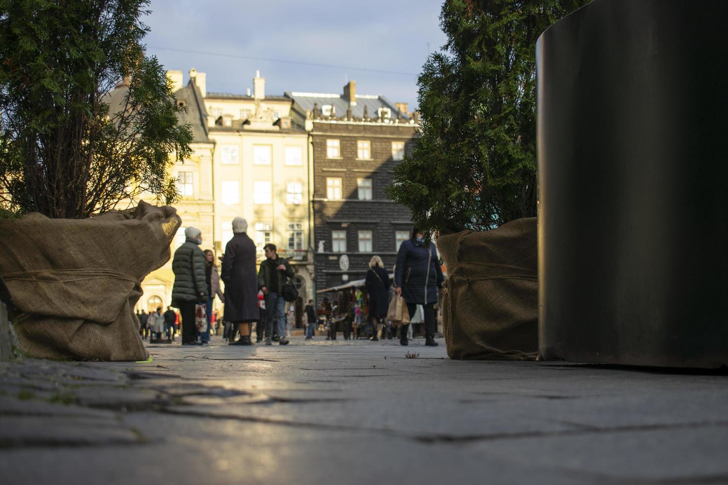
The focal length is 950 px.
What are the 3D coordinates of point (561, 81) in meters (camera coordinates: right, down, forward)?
(1.21, -0.98, 5.80)

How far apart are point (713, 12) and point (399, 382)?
2.57 m

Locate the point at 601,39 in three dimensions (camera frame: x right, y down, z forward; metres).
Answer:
(1.37, -1.17, 5.44)

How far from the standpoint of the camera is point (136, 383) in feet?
11.8

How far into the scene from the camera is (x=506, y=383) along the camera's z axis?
4141mm

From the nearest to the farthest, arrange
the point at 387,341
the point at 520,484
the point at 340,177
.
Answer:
the point at 520,484 → the point at 387,341 → the point at 340,177

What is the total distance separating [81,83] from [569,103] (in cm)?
347

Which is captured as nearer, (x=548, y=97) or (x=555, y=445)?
(x=555, y=445)

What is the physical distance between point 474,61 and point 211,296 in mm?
8427

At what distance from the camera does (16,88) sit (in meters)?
6.66

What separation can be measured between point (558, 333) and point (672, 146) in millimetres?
1406

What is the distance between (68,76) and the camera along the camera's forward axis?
668 cm

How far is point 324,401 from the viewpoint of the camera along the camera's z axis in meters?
2.95

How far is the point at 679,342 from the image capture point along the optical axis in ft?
15.9

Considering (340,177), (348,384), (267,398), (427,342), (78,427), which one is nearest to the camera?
(78,427)

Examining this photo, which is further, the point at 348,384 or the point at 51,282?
the point at 51,282

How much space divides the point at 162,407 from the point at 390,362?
4.38 metres

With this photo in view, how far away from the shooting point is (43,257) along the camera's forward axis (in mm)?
6289

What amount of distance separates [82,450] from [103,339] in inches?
186

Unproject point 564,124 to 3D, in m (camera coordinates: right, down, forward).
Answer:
(1.21, -0.71, 5.73)

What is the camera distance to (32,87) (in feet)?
21.4

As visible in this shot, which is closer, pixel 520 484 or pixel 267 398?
pixel 520 484

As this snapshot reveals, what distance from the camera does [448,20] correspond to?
31.2 feet
